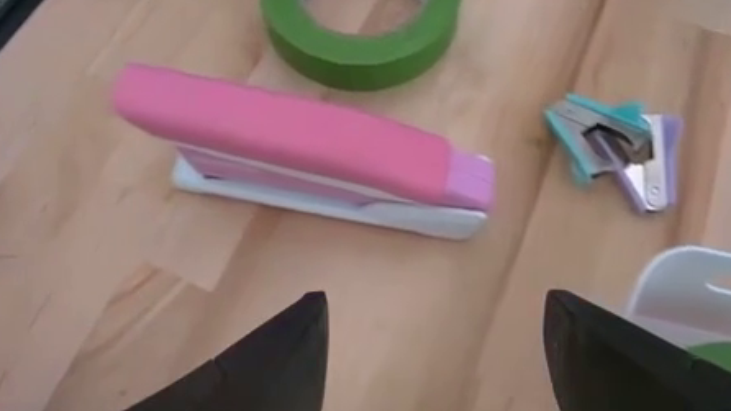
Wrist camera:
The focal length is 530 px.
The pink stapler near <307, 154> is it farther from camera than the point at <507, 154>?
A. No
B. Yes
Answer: A
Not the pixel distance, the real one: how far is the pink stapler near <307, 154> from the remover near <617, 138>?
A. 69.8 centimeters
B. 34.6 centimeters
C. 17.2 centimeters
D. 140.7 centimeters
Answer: C
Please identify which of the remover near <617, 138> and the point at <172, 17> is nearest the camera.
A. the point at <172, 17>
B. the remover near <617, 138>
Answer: B
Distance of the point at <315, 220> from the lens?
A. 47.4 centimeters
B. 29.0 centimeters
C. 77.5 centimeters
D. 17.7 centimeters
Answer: B
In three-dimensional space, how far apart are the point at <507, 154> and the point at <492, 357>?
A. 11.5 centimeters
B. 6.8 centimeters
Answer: A
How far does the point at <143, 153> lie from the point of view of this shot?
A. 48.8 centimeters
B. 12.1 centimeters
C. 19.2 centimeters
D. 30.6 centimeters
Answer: D
